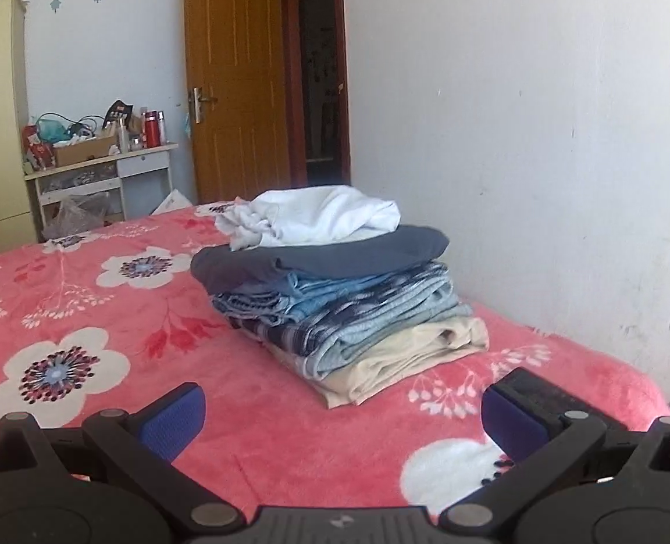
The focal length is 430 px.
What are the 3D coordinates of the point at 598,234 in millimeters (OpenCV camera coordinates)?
(756, -114, 1092)

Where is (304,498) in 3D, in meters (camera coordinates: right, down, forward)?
(-0.027, 0.193, 0.337)

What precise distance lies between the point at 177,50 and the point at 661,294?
266.0 cm

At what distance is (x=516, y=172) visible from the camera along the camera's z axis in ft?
4.29

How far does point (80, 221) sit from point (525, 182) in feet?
5.98

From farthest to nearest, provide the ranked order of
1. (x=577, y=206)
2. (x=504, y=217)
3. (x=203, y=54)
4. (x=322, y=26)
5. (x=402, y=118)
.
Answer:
(x=322, y=26) → (x=203, y=54) → (x=402, y=118) → (x=504, y=217) → (x=577, y=206)

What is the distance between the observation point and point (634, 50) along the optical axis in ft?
2.72

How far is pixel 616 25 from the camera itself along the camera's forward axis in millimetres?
845

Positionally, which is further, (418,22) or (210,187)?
(210,187)

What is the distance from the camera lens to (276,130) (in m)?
2.67

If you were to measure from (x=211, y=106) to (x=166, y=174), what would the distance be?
44.8cm

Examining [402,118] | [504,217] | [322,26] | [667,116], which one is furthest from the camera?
[322,26]

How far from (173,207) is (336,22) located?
1246 mm

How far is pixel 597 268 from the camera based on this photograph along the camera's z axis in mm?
1115

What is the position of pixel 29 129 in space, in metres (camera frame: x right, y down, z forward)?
(-1.640, -0.777, 1.831)

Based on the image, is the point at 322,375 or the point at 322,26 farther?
the point at 322,26

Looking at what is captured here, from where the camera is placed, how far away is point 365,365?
44.5 centimetres

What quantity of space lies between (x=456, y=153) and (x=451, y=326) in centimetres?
118.8

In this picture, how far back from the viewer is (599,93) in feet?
3.17

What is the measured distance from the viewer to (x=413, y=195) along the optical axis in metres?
1.81

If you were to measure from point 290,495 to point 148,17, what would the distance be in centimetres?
271.1

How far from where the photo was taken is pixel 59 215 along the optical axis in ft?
5.88

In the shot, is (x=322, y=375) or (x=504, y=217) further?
(x=504, y=217)
